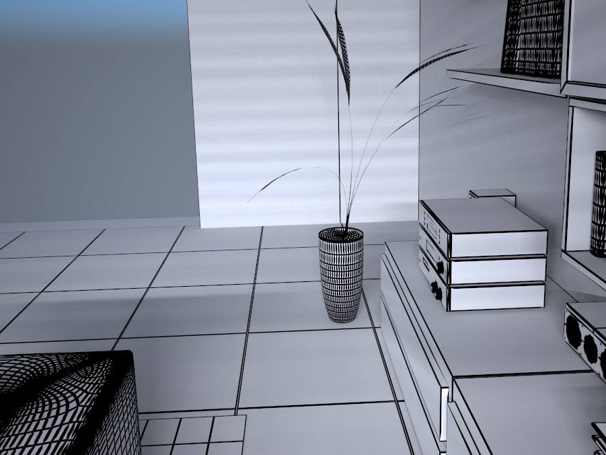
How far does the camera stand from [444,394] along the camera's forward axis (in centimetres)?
169

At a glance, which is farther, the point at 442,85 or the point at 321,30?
the point at 321,30

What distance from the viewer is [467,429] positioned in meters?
1.51

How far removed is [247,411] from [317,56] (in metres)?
2.70

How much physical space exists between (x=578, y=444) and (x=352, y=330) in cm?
157

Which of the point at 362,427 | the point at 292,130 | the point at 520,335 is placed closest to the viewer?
the point at 520,335

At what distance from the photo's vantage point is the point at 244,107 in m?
4.29

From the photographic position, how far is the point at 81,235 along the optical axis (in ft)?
14.7

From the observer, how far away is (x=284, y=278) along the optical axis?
3.55m

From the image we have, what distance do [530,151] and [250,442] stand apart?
1521mm

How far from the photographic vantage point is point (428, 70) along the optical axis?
13.0 feet

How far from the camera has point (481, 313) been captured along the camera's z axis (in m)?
1.99

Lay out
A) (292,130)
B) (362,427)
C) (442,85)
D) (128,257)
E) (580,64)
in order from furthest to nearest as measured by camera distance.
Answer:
(292,130) > (128,257) > (442,85) > (362,427) > (580,64)

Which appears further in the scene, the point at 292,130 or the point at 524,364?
the point at 292,130

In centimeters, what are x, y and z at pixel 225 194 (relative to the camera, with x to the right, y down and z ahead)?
(-58, -25, 448)

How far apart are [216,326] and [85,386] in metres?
1.52

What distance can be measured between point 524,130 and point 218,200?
2614 mm

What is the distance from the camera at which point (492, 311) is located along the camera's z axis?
2005 mm

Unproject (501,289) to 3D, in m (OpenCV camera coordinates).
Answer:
(0.65, 0.20, 1.97)

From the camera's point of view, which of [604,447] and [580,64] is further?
[580,64]

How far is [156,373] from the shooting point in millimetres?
2584

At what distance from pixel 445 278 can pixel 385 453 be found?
614 mm

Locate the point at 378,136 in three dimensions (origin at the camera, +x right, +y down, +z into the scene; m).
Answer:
(0.56, -0.68, 4.38)
